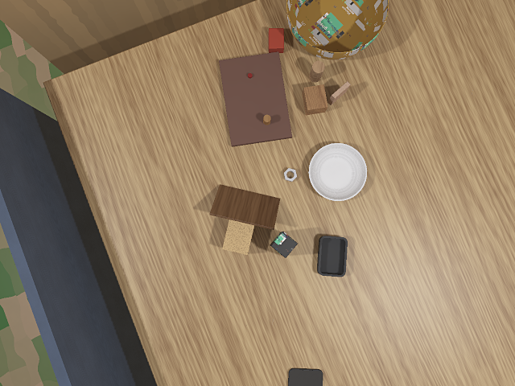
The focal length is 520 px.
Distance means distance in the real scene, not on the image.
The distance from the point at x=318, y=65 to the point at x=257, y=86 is 0.139 m.
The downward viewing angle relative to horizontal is 85°.
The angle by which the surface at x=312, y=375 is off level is 0°.
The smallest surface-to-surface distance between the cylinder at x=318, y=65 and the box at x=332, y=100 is 0.048 m.
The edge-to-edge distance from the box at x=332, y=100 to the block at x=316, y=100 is 0.010 m.
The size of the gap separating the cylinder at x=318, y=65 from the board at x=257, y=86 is 0.059 m.
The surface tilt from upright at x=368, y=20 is 31°.
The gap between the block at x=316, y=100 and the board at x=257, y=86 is 0.037 m.
